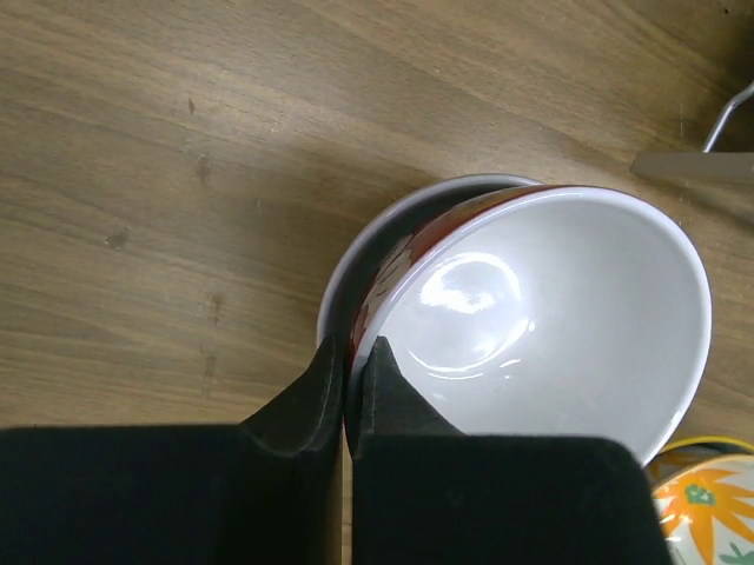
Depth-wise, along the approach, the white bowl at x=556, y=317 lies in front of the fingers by 2.7 cm.
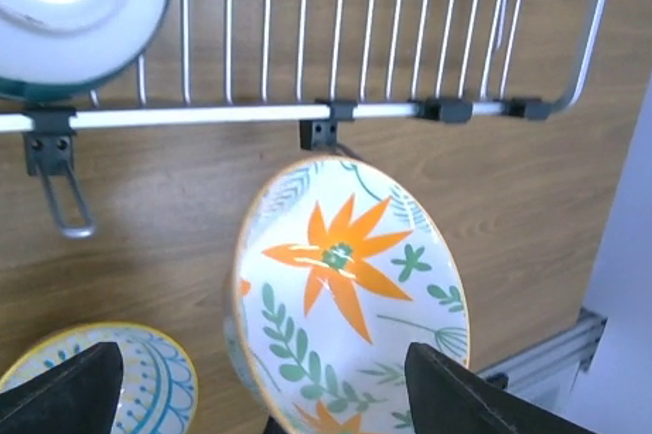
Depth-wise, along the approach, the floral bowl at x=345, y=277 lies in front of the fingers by 8.4 cm.
